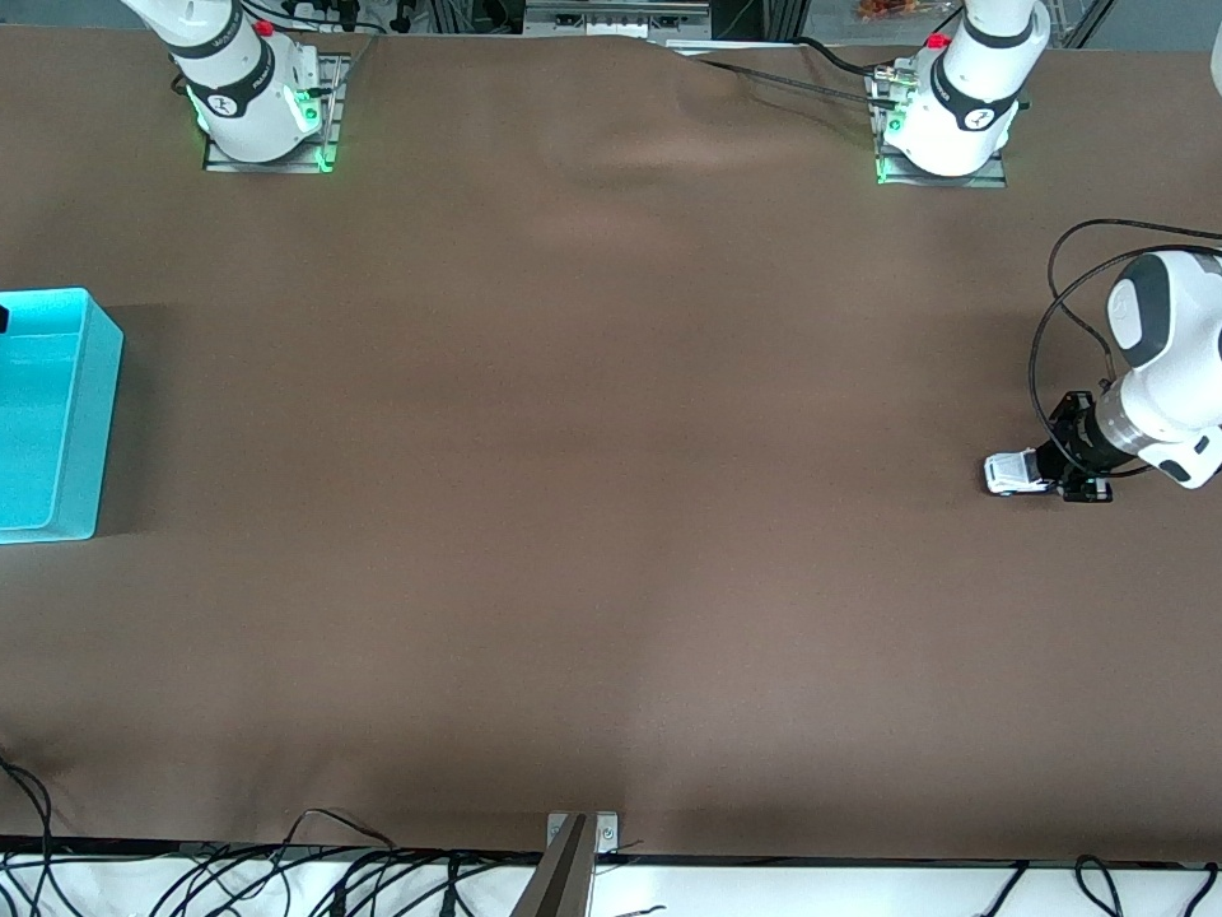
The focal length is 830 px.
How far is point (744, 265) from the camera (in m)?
1.193
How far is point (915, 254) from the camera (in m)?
1.202
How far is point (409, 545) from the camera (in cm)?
106.6
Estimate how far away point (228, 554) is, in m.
1.064
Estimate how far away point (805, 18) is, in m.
2.057
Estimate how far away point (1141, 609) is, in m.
1.040
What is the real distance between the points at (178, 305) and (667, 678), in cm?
85.3
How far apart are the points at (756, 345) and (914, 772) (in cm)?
57.7
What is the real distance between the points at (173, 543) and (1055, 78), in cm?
146.9
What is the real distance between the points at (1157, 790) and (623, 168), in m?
1.063
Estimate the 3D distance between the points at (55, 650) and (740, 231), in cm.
106.5
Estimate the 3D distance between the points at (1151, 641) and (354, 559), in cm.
100.5
